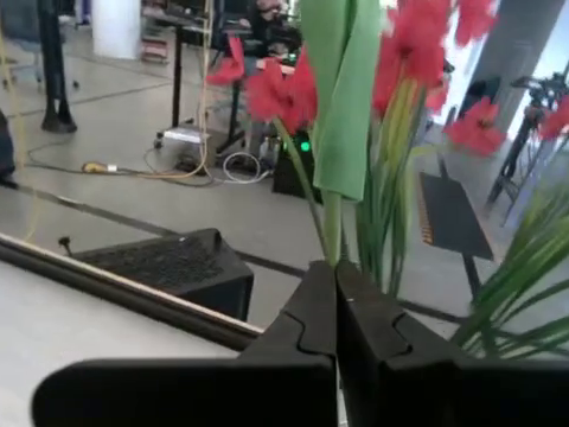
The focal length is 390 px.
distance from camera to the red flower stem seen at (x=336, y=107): 0.110 metres.
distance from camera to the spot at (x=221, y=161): 3.036 metres.
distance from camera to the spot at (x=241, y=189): 2.784 metres.
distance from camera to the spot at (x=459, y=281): 2.198 metres.
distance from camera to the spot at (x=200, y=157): 2.970 metres.
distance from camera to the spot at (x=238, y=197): 2.662 metres.
